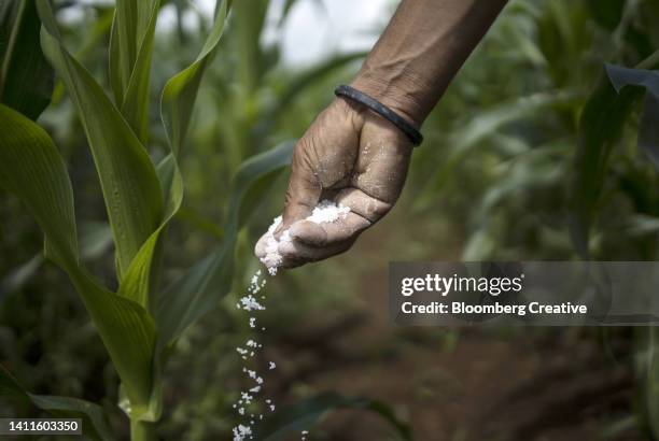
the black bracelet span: 2.6 inches
